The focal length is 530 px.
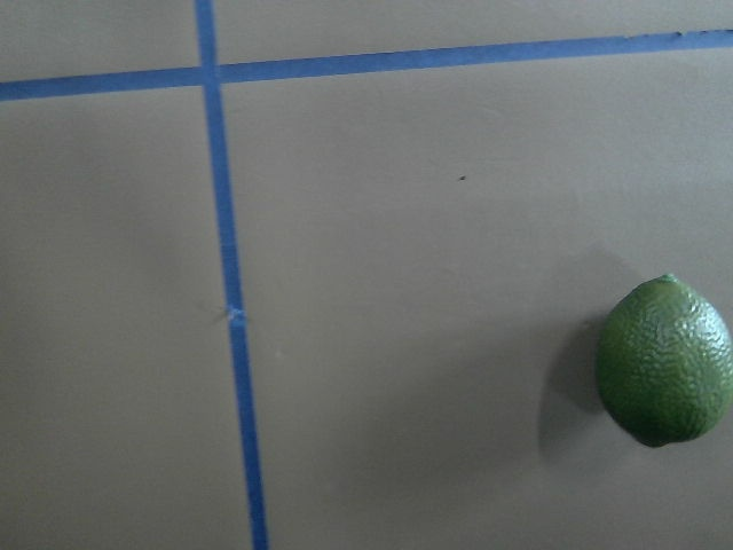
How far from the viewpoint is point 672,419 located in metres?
0.268

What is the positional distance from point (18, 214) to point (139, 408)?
0.418 ft

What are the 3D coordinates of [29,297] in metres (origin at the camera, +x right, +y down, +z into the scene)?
(-0.191, 0.011, 0.300)

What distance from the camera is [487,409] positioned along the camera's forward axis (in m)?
0.322

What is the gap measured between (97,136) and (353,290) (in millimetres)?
164

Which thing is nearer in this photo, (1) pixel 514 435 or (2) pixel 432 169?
(2) pixel 432 169

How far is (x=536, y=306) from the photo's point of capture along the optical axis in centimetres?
31.6

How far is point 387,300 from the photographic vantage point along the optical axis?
0.311 meters

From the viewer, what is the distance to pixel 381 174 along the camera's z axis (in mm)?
302

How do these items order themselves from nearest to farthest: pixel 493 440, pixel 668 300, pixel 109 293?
pixel 668 300
pixel 109 293
pixel 493 440

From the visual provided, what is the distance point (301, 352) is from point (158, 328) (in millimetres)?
83

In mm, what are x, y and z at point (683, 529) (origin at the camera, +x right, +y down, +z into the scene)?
(201, 160, 337)

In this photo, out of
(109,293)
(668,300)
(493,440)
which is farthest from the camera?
(493,440)

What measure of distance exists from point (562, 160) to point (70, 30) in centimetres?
28.1

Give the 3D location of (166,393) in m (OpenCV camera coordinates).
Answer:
(-0.117, 0.067, 0.310)

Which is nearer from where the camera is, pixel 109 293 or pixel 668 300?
pixel 668 300

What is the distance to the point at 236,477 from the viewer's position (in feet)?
1.044

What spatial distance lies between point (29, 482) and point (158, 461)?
0.077 m

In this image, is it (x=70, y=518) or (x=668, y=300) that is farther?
(x=70, y=518)

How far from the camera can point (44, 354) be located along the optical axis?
304 millimetres

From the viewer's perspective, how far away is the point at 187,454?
0.315 m

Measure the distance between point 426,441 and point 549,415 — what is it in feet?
0.250

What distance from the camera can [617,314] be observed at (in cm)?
29.0
